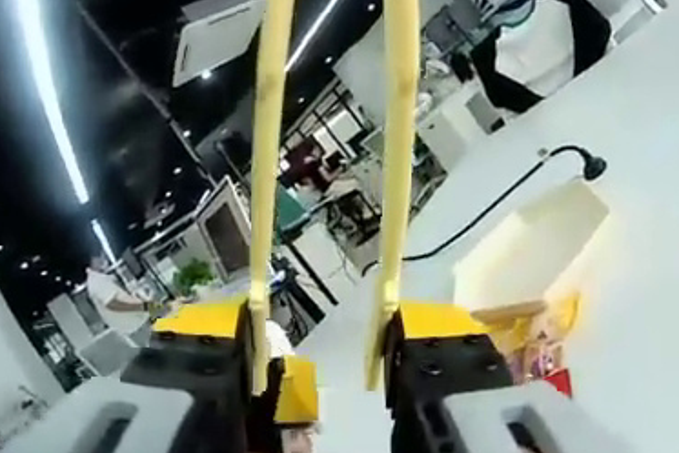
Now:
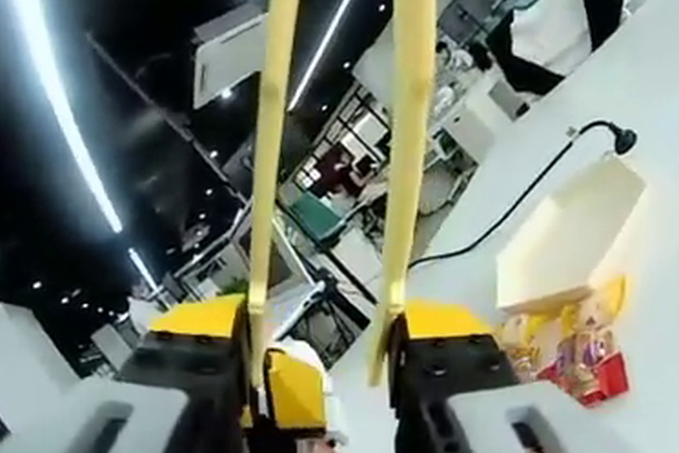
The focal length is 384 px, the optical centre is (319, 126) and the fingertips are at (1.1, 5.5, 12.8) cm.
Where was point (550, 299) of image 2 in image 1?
[504, 310]
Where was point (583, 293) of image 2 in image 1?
[537, 308]
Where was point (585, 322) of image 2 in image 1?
[536, 336]
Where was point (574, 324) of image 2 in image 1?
[525, 337]
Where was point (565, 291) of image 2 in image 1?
[520, 304]
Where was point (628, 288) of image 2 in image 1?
[582, 307]
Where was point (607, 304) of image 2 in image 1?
[559, 320]
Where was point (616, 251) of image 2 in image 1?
[573, 271]
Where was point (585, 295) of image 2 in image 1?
[538, 310]
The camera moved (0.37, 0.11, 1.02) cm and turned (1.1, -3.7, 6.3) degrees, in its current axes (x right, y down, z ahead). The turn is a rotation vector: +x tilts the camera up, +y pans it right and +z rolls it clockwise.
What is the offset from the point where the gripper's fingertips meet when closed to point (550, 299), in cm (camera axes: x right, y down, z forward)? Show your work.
In image 1: (504, 310)
Lens distortion: too large to triangulate
Depth by eye ≈ 27.0 cm
Right of the camera ≈ 20.6 cm
Down from the camera ≈ 15.4 cm
From the fingertips = (right, down, depth) - fingertips = (20.6, 15.4, 27.0) - (1.1, 5.5, 12.8) = (19.5, 9.9, 14.2) cm
Would closing now pinch that exact spot? no
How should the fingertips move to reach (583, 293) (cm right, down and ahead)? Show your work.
In image 1: (537, 308)
Lens distortion: too large to triangulate
Depth by eye ≈ 24.0 cm
Right of the camera ≈ 21.9 cm
Down from the camera ≈ 13.9 cm
From the fingertips = (right, down, depth) - fingertips = (21.9, 13.9, 24.0) - (1.1, 5.5, 12.8) = (20.8, 8.4, 11.2) cm
Would closing now pinch that exact spot? no
